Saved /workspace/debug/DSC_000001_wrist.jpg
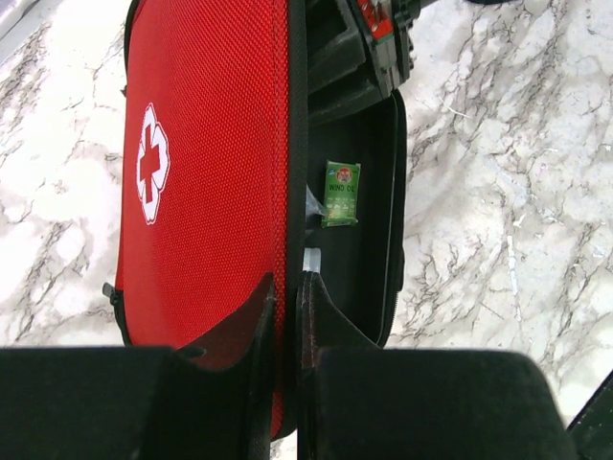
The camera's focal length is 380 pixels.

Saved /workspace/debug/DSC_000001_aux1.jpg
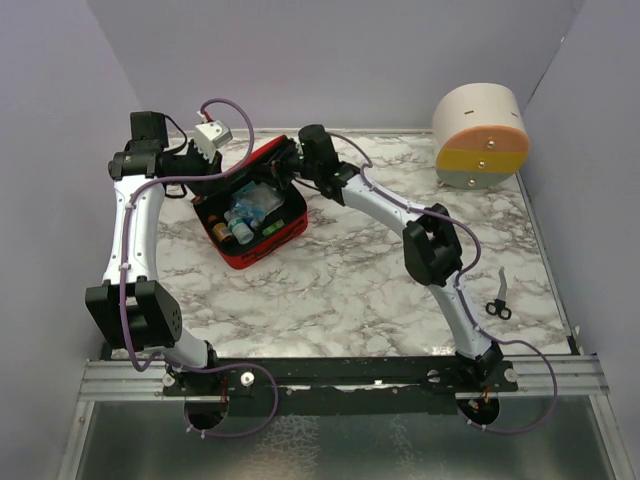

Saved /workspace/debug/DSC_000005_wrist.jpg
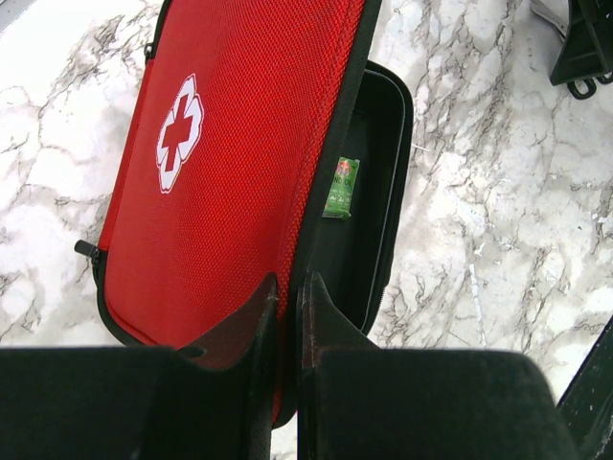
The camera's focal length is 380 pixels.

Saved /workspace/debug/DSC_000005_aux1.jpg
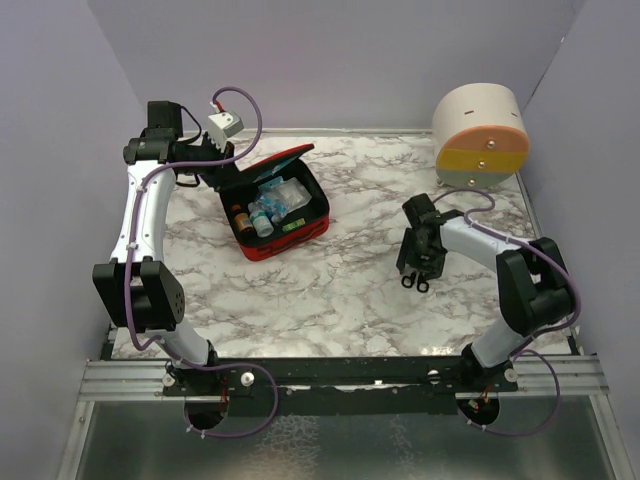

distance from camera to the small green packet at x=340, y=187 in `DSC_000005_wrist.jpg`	36.8 cm
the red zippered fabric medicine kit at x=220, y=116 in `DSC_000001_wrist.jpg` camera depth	14.9 cm
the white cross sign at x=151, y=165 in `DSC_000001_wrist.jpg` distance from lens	19.8 cm
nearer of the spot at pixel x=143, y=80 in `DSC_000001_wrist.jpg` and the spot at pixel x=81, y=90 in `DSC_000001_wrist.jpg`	the spot at pixel x=143, y=80 in `DSC_000001_wrist.jpg`
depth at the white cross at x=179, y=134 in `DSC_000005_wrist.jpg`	20.2 cm
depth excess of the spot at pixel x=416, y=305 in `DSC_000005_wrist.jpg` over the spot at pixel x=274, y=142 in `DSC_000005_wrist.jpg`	24.9 cm
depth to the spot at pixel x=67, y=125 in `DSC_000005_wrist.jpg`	37.1 cm
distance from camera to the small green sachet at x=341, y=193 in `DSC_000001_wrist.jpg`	36.4 cm
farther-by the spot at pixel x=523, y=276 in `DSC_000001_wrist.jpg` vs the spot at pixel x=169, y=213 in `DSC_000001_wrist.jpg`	21.2 cm
